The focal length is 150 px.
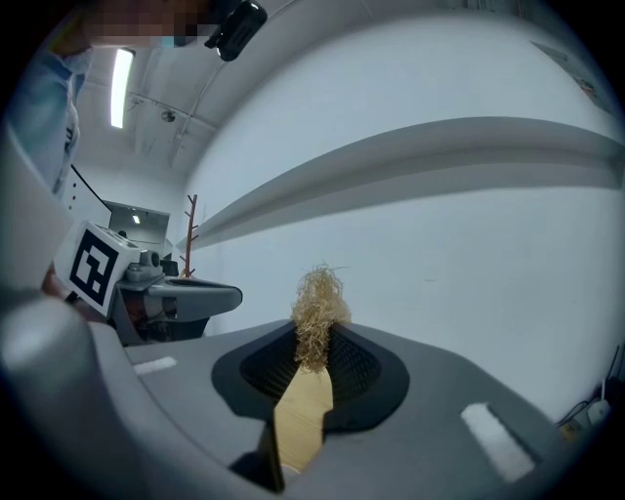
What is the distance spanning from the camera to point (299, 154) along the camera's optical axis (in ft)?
1.580

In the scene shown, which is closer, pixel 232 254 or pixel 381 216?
pixel 381 216

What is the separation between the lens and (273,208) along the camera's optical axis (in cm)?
74.9

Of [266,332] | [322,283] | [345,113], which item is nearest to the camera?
[266,332]

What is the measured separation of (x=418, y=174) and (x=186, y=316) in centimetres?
59.6

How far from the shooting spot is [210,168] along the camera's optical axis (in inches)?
47.53

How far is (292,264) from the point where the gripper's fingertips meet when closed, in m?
0.551

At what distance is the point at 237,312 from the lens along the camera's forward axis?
896 mm

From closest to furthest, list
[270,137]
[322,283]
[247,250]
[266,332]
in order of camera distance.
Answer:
1. [266,332]
2. [322,283]
3. [270,137]
4. [247,250]

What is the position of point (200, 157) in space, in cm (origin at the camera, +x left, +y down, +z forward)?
(171.8, -137.7, 171.9)

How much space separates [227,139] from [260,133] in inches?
27.71

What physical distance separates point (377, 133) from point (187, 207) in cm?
254.3

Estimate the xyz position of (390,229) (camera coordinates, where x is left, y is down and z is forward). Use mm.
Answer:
(-240, -56, 431)

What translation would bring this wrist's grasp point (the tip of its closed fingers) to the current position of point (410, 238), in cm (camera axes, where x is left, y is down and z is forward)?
(-29.7, -8.0, 28.8)

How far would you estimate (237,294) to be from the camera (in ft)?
0.466

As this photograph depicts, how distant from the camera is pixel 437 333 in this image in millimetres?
320

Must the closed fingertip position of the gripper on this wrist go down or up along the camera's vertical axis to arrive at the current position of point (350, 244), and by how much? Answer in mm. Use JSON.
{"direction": "up", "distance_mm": 65}

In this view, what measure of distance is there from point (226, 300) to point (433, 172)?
579 millimetres

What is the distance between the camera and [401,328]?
38.4 centimetres

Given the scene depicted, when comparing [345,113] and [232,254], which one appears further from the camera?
[232,254]

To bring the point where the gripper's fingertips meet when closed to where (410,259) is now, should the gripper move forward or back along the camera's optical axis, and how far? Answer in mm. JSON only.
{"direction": "forward", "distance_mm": 285}

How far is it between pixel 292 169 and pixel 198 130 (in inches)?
93.57

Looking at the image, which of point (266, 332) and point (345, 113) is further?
point (345, 113)

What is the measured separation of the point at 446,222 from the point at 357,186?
0.311m

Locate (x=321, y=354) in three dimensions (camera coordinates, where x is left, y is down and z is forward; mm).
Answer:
(-6, 80, 97)

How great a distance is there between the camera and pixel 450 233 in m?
0.326

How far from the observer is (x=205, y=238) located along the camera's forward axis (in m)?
1.348
